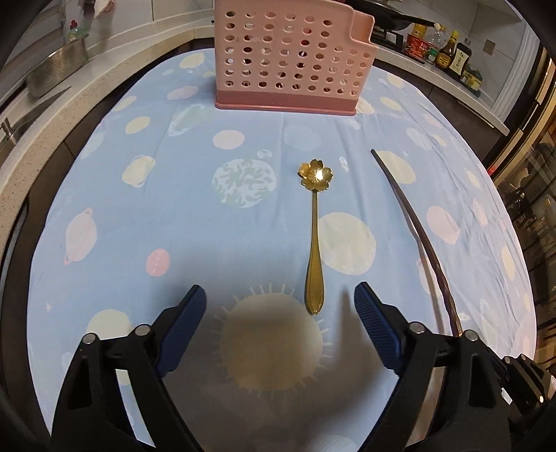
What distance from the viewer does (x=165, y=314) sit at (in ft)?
0.255

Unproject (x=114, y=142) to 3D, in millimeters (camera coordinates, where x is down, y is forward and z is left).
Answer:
(-94, 176, 186)

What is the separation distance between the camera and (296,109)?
226mm

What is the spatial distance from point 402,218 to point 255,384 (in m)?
0.170

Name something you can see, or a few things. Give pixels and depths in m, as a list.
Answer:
- gold flower-bowled spoon (314,243): 0.145 m

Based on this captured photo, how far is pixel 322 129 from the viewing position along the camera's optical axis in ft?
0.708

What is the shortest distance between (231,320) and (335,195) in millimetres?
122

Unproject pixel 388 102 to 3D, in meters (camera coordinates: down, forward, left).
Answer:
(-0.220, 0.298, -0.197)

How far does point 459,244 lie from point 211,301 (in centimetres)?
23.3

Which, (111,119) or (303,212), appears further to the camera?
(111,119)

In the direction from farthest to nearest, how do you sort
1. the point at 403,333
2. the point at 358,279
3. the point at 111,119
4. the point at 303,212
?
1. the point at 111,119
2. the point at 303,212
3. the point at 358,279
4. the point at 403,333

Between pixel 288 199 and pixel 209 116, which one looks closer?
pixel 288 199

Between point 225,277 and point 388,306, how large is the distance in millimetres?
94

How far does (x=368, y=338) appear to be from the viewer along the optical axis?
0.115 m

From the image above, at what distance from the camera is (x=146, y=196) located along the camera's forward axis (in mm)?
147

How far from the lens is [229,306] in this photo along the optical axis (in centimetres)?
11.8

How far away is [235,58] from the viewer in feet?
0.552

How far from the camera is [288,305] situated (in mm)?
123
